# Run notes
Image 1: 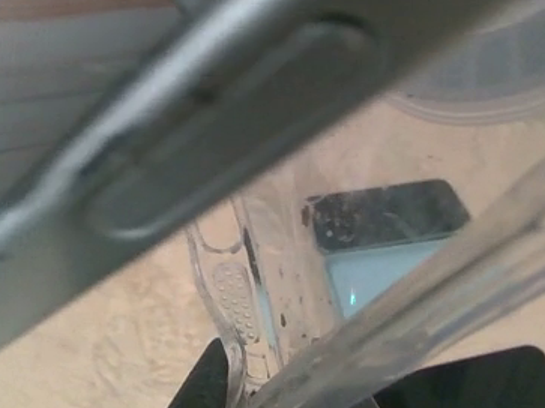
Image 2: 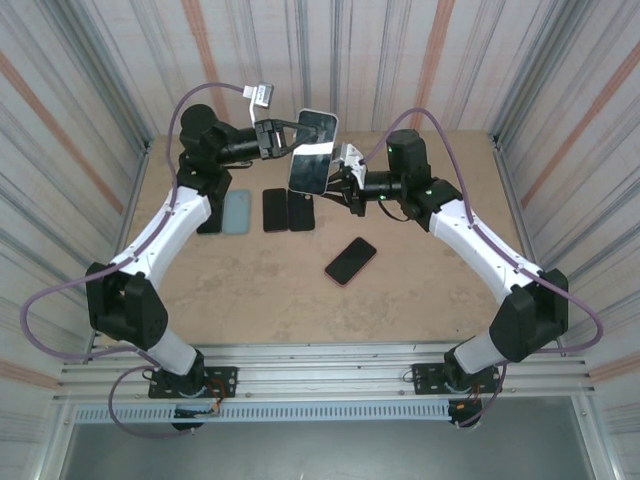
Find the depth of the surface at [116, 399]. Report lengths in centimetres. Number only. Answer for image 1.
42.4
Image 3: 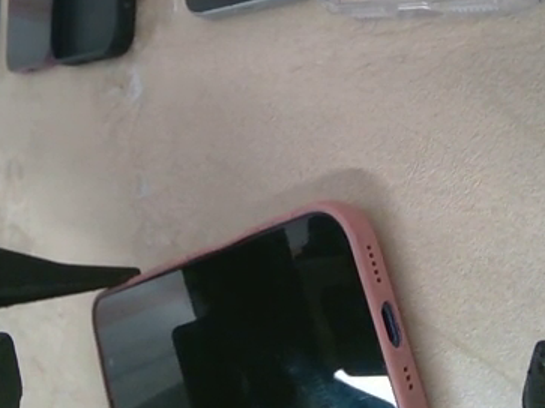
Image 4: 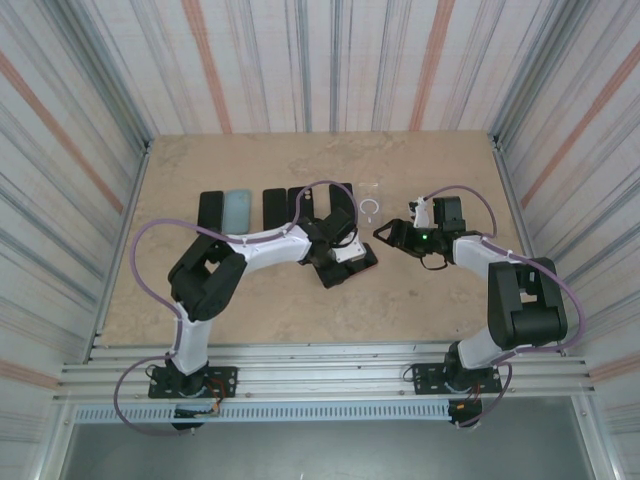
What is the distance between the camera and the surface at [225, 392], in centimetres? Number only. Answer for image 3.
20.1
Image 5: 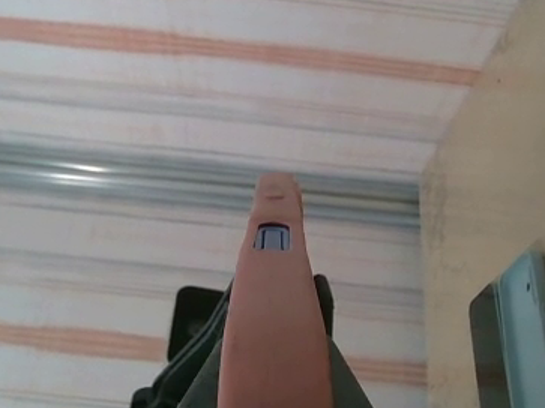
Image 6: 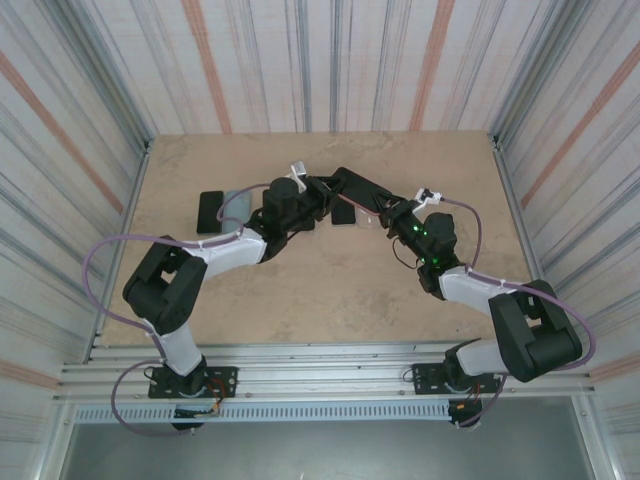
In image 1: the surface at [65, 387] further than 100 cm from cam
no
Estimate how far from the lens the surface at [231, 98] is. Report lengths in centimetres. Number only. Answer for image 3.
21.5
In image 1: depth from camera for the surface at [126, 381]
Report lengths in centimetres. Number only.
43.4
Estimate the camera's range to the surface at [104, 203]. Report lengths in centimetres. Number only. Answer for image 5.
91.1
